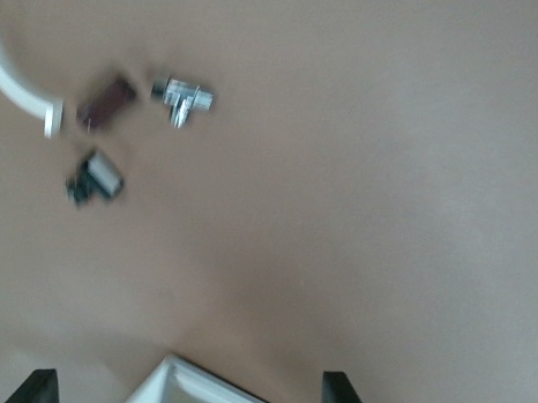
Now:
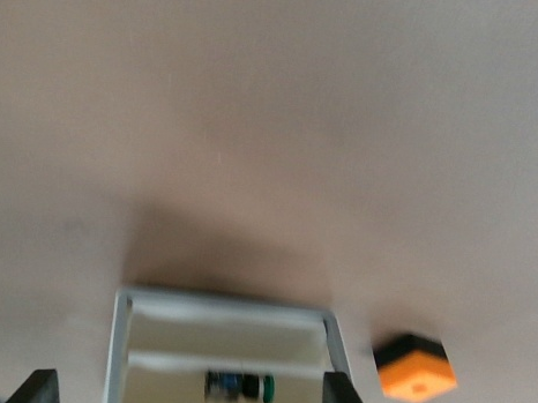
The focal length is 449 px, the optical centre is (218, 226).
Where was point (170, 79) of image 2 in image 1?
[298, 222]
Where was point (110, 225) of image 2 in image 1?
[192, 304]
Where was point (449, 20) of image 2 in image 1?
[482, 249]
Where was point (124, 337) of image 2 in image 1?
[165, 397]
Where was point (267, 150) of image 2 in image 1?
[336, 289]
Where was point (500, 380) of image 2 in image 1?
out of view
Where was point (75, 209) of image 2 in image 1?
[175, 283]
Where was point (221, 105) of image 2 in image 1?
[321, 249]
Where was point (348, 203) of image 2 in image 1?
[373, 346]
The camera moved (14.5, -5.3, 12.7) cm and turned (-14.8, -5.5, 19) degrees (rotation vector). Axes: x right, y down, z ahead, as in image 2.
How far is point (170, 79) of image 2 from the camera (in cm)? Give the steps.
Match in image 1: (298, 222)
Lens distortion: small
With the camera's turn undone = (298, 222) rotated by (14.8, 5.5, -19) degrees = (321, 68)
Disparity in x = 321 - 170 = 151 px
Pixels from centre = 321 - 218 = 103 px
Depth = (focal length * move right - pixels from centre * move ahead) / disparity = (449 * 14.5 - 103 * 12.7) / 151 = (6510.5 - 1308.1) / 151 = 5202.4 / 151 = 34.5 cm
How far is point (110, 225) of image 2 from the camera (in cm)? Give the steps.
Match in image 1: (192, 304)
Lens distortion: small
With the camera's turn undone = (192, 304) rotated by (14.8, 5.5, -19) degrees = (242, 186)
Disparity in x = 242 - 110 = 132 px
Pixels from centre = 242 - 218 = 24 px
Depth = (focal length * move right - pixels from centre * move ahead) / disparity = (449 * 14.5 - 24 * 12.7) / 132 = (6510.5 - 304.8) / 132 = 6205.7 / 132 = 47.0 cm
